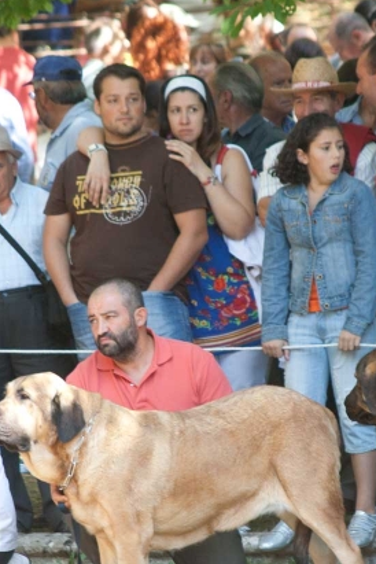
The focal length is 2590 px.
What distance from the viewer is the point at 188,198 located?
14.5 meters

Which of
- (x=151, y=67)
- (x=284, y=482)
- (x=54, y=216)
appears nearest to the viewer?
(x=284, y=482)

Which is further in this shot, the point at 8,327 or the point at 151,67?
the point at 151,67

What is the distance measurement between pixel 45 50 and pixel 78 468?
1532cm

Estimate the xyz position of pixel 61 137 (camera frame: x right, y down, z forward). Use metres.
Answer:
(-0.82, -0.93, 16.76)

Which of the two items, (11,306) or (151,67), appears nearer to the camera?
(11,306)

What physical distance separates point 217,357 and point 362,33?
280 inches

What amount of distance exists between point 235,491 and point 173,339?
1.68 m

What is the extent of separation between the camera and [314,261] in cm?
1392

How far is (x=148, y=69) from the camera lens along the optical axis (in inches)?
861

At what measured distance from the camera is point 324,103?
50.5 feet

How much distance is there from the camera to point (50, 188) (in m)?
16.7

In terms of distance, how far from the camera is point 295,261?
14.1m

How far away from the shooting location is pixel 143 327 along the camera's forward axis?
41.3 ft

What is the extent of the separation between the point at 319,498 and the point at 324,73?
4.13 m

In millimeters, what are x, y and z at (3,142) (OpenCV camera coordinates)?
(-1095, -831, 15420)

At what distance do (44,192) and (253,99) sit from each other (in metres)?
1.51

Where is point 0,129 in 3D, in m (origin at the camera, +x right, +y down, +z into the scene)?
(-1.12, -0.91, 15.55)

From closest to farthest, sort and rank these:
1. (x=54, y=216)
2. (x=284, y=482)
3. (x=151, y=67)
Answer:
(x=284, y=482)
(x=54, y=216)
(x=151, y=67)

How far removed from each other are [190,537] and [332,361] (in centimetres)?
216

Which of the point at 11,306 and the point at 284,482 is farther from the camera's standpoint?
the point at 11,306

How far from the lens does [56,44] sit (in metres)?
26.9

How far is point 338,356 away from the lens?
1386cm
